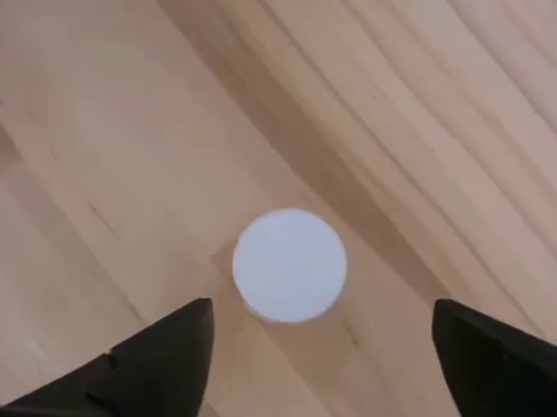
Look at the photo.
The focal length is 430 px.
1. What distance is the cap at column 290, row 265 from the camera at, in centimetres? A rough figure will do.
17 cm
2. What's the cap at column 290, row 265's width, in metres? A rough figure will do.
0.05 m
